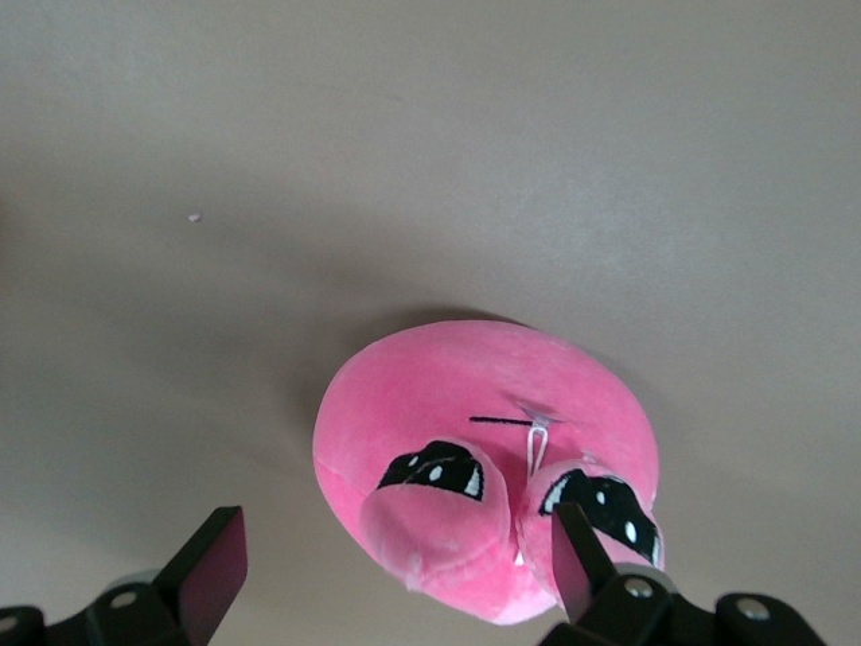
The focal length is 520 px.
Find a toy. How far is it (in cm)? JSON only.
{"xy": [459, 427], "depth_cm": 22.0}
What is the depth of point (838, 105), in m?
0.307
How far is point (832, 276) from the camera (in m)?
0.325
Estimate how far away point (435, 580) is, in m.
0.161
